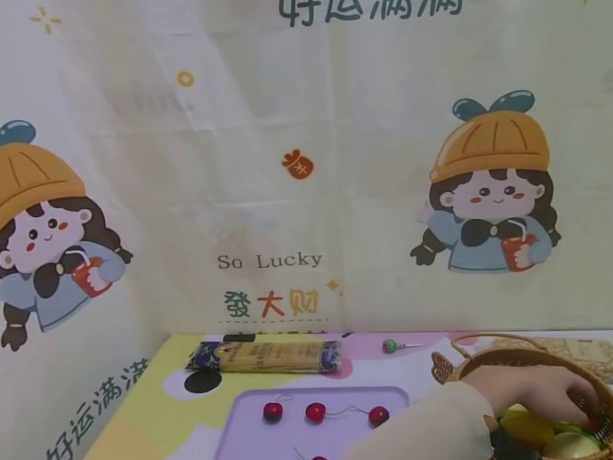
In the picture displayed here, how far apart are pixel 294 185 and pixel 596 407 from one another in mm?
607

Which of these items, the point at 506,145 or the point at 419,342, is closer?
the point at 506,145

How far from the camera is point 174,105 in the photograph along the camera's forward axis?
0.736 m

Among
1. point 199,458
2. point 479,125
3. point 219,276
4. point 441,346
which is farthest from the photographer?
point 219,276

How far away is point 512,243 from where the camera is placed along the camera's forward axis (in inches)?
29.53

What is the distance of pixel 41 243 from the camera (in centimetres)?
71.8

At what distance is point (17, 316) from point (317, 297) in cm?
50.2

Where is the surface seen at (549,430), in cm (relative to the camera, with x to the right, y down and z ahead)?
(34.2, 31.5, 54.2)

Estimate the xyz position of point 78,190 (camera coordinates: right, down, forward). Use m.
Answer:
(-0.402, -0.077, 0.769)

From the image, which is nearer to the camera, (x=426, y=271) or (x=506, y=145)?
(x=506, y=145)

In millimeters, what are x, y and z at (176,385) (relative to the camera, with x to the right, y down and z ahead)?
(-241, 323, 776)

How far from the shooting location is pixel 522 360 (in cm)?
56.2

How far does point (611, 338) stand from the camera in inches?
28.00

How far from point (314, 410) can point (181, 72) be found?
658 mm

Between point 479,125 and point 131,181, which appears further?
point 131,181

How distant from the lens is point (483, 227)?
75.2 centimetres

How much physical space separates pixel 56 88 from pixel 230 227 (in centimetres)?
37.1

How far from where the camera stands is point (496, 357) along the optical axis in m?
0.564

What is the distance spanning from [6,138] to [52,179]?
9.4 centimetres

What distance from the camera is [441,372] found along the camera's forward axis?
24.47 inches

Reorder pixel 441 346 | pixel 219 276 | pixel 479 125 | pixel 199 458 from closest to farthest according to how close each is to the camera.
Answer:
pixel 199 458, pixel 479 125, pixel 441 346, pixel 219 276

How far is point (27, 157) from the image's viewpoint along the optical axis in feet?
2.246

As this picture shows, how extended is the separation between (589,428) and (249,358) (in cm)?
56.1
